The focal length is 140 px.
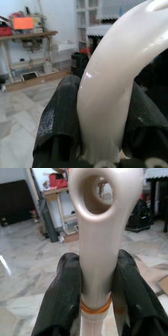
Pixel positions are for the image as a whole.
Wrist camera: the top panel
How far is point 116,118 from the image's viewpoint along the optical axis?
0.058 meters

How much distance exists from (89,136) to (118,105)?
1.8 cm

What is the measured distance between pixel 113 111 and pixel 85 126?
1.3 centimetres

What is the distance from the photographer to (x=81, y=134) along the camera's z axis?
0.203ft

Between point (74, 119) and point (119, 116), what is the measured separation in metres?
0.018

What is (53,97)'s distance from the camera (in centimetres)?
7.5

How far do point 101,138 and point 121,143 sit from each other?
0.011 m

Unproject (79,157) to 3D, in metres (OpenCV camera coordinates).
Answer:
(-0.002, 0.033, 0.063)

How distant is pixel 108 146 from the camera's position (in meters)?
0.062

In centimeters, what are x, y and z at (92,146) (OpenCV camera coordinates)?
(0.4, 2.7, 6.2)

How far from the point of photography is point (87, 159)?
6.4cm

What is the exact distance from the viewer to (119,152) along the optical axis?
0.216 feet

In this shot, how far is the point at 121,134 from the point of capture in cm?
6.2

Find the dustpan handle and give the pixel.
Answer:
(116, 87)

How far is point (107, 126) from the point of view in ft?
0.192
